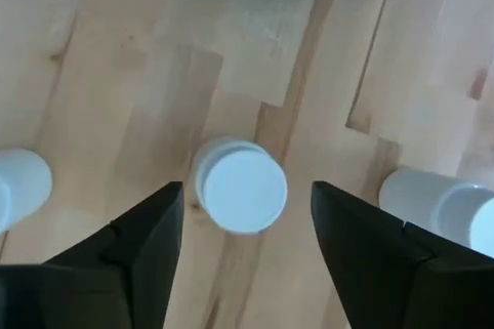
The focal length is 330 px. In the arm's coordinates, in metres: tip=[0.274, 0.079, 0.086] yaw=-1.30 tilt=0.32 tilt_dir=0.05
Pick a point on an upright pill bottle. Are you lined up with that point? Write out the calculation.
Upright pill bottle: pixel (241, 187)
Spot straight below the gripper: (245, 184)
Error right in the image ≈ -0.001 m
Error up in the image ≈ -0.001 m
Image right, in the arm's axes = (cos(yaw), sin(yaw)) = (cos(-1.30), sin(-1.30)) = (0.267, -0.964)
Image up, in the arm's axes = (-sin(yaw), cos(yaw)) = (0.964, 0.267)
Move = error right × image right + error up × image up = -0.001 × (0.267, -0.964) + (-0.001) × (0.964, 0.267) = (-0.001, 0.001) m
Goal = tip + move = (0.274, 0.079) + (-0.001, 0.001) = (0.273, 0.080) m
Length of the move = √((-0.001)² + 0.001²) = 0.001 m
Lined up (within 0.02 m)? 0.001 < 0.02, so yes
